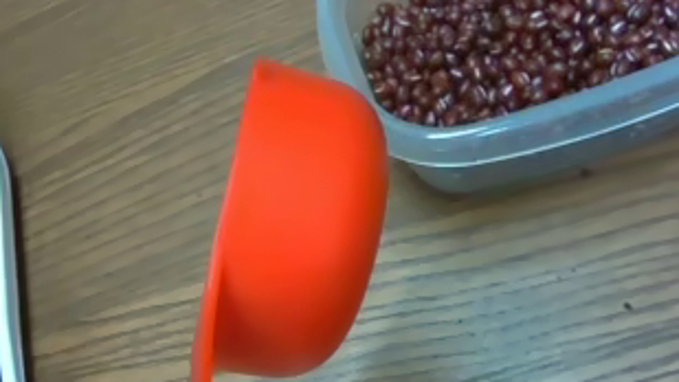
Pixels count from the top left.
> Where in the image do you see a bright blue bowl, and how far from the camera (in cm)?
Can't see any bright blue bowl
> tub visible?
Yes
